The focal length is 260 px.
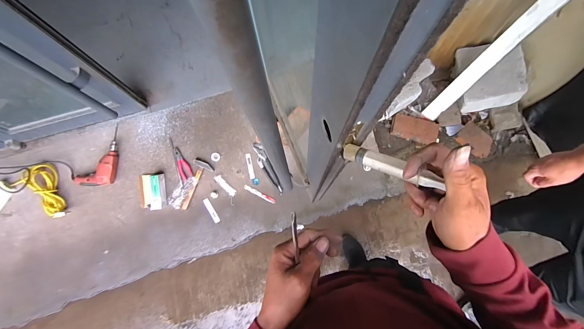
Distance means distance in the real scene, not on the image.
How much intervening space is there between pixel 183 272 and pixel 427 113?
134.4 cm

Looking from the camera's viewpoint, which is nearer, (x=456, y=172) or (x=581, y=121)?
(x=456, y=172)

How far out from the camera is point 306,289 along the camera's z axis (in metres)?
0.311

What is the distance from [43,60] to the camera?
0.767 m

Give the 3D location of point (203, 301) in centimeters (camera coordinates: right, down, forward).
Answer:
(-37.1, 57.2, 110.9)

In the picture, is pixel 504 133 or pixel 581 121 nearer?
pixel 581 121

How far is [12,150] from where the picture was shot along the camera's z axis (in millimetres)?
1078

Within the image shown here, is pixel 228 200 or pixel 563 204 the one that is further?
pixel 228 200

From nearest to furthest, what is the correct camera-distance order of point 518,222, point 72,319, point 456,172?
point 456,172, point 518,222, point 72,319

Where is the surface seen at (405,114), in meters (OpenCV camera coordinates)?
(0.556, -0.246, 1.290)

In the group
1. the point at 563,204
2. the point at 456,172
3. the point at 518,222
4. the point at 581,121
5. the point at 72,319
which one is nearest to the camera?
the point at 456,172

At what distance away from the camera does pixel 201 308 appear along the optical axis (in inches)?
43.52

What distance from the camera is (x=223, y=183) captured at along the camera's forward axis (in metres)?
1.183

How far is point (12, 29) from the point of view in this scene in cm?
68.2

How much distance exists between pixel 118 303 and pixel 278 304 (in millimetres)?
1156

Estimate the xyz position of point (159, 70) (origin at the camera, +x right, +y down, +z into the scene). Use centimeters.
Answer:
(-59.1, -41.9, 117.9)

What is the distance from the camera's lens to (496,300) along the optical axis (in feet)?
0.872

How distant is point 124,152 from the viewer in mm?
1135

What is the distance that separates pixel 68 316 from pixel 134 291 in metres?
0.286

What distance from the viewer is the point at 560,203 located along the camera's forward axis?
68.5 cm

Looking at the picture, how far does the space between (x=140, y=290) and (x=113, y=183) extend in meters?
0.475

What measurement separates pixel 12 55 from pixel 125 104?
1.346 ft

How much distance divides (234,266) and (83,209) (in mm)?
676
